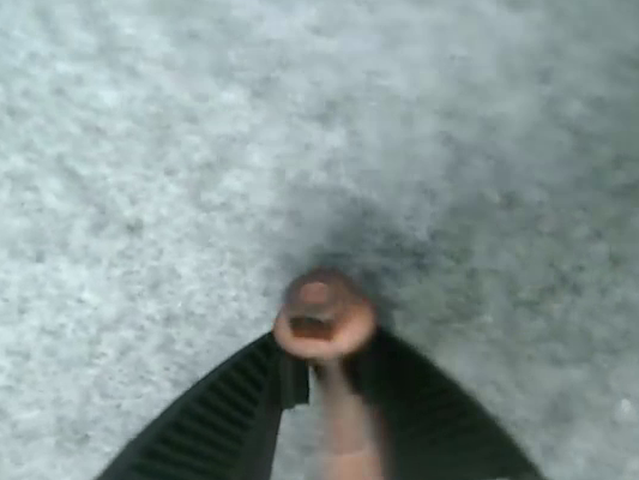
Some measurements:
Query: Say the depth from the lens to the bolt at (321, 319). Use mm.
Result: 104 millimeters
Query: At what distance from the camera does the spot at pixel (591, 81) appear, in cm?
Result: 9.1 centimeters
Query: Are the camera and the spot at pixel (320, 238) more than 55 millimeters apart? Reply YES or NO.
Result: YES
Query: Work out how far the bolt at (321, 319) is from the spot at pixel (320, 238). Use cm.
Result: 1.6 centimeters
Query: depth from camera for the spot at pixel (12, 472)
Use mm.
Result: 150 millimeters
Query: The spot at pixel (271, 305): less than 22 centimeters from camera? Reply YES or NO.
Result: YES
